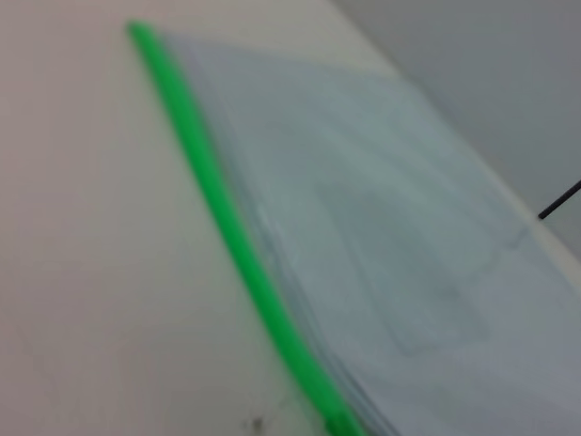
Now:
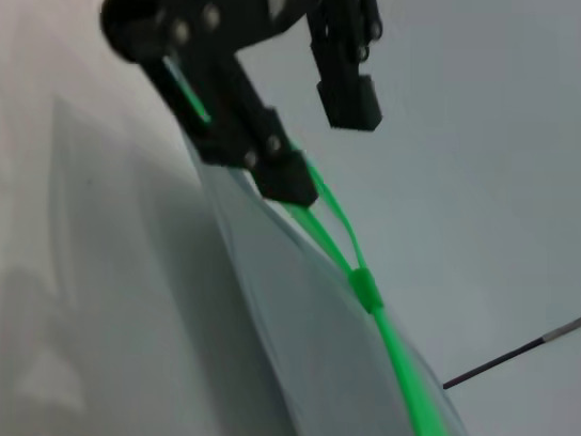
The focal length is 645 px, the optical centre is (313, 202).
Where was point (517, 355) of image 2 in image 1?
out of view
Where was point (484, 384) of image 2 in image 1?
out of view
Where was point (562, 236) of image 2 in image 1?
out of view
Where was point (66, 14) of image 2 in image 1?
out of view
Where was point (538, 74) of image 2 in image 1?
out of view
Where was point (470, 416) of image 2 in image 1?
out of view
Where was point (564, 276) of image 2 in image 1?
out of view
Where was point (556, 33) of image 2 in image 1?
out of view
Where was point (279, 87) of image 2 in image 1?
out of view
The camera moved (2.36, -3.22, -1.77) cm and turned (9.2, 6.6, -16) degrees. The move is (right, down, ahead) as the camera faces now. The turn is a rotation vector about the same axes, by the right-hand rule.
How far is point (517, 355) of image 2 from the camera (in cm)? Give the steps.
Same point in image 1: out of view, so can't triangulate
Estimated depth ~ 44.3 cm
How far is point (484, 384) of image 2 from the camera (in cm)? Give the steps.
Same point in image 1: out of view, so can't triangulate
Estimated depth ~ 45.4 cm
